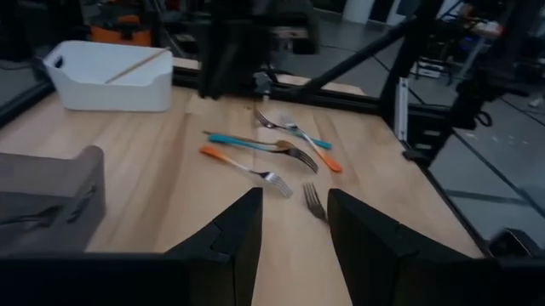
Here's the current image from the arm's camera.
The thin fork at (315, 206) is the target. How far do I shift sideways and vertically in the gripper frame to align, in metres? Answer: Right 0.049 m and down 0.152 m
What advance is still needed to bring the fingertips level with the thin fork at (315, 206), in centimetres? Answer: 25.6 cm
